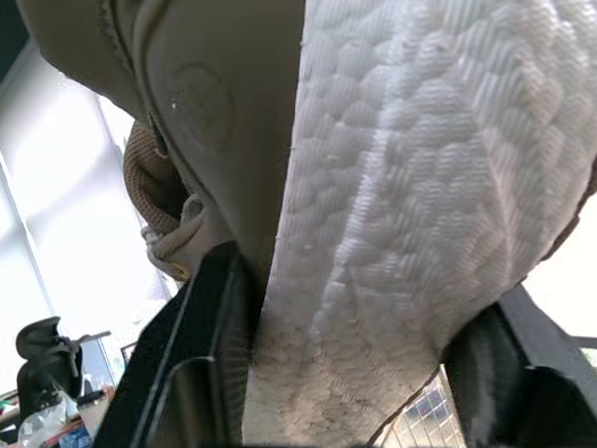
The range from the camera to the white sole near <427, 190> is 6.0 centimeters.
The surface at <300, 356> has a depth from the camera of 8.1 centimeters.
In camera coordinates, the surface at <525, 136> has a depth of 6.5 centimeters.
Seen from the camera, the surface at <280, 315> lies at a depth of 7.7 centimeters.
The depth of the surface at <432, 156> is 6.1 centimeters.
In camera coordinates, the surface at <279, 253> has a depth of 7.1 centimeters.
